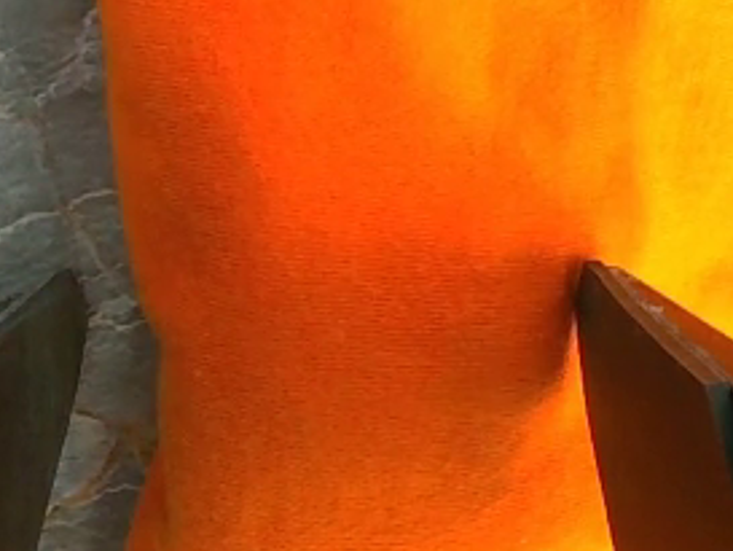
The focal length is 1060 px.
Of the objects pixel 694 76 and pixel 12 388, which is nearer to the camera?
pixel 12 388

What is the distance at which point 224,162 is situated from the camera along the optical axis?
0.419ft

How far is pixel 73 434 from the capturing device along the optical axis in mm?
158

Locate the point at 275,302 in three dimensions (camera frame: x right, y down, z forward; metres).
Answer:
(-0.012, 0.003, 0.134)

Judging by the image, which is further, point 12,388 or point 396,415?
point 396,415

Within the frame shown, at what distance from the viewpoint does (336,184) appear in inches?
5.21

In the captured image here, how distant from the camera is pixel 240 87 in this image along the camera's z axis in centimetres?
12.6

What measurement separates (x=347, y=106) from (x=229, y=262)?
2.4 centimetres

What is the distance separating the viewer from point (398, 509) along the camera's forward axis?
145 mm

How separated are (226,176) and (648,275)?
0.069m

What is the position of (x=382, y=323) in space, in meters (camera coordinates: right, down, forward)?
(0.002, 0.006, 0.139)

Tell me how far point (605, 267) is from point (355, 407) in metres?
0.039

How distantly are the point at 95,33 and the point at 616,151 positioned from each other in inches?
2.99

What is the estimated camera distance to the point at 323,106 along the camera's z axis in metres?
0.130

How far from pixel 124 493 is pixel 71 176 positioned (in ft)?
0.165

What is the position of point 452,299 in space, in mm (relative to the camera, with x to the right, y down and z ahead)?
(11, 3, 142)

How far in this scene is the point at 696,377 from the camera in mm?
103

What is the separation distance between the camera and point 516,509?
0.155 metres

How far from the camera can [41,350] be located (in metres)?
0.133

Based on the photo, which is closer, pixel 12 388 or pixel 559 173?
pixel 12 388

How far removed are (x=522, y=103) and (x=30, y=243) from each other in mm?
72
